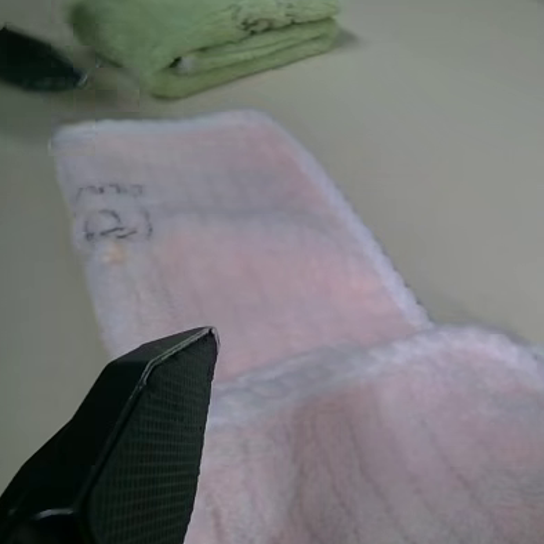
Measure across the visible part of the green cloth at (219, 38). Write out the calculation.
Actual size ≈ 18.1 cm
Edge pixels: (79, 38), (336, 38)
Size in pixels = 336 - 79 = 257 px
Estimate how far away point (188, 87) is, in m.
0.349
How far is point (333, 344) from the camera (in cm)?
21.7
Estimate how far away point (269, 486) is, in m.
0.182
